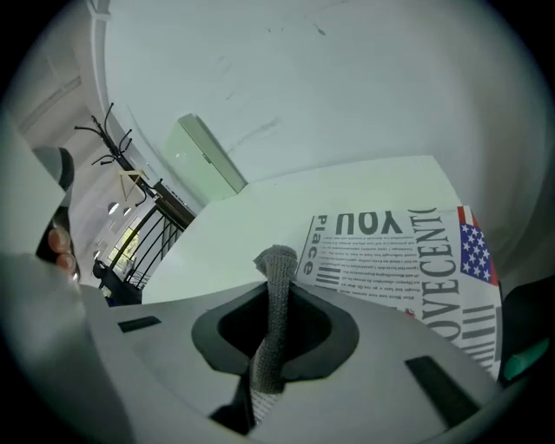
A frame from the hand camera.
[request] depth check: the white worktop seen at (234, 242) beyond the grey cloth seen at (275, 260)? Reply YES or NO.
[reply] YES
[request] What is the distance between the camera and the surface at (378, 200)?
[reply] About 15.8 centimetres
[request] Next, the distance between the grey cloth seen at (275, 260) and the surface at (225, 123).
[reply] About 40.8 centimetres
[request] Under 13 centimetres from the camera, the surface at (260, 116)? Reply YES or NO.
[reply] NO
